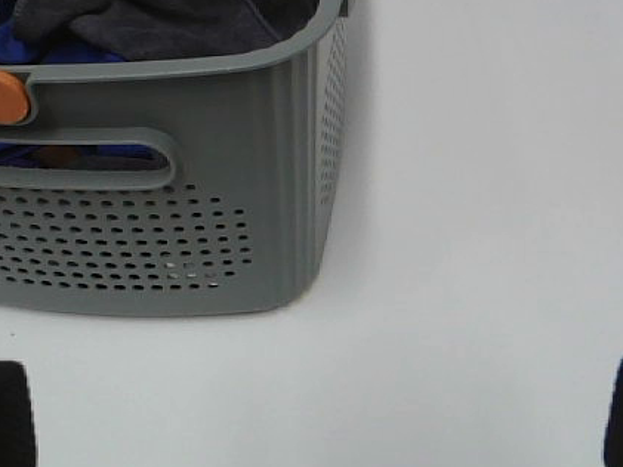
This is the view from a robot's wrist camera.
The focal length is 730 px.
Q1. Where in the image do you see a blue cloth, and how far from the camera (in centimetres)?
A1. (15, 45), 49.8cm

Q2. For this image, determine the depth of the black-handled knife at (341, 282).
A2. not in the image

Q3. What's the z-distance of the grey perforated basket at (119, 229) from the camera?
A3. 36.6cm

